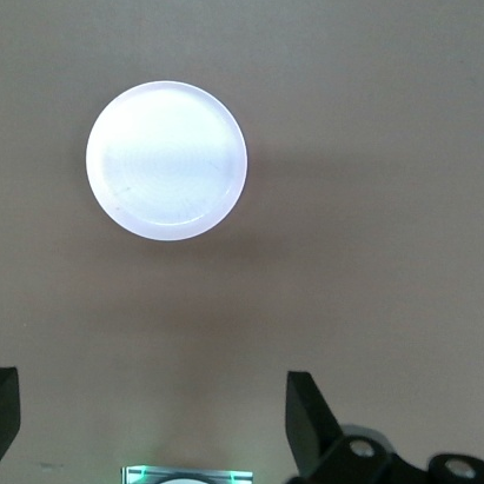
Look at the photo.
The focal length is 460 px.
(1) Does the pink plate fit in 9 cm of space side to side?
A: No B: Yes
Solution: A
